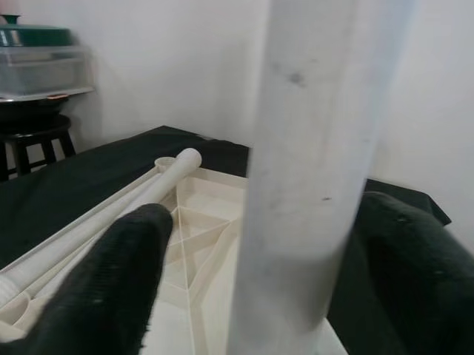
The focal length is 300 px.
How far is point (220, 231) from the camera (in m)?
0.457
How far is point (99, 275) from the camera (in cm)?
6.2
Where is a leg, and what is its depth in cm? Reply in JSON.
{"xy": [311, 185], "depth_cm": 7.1}
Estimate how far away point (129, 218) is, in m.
0.084
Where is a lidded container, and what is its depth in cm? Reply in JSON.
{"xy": [36, 59], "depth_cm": 81.6}
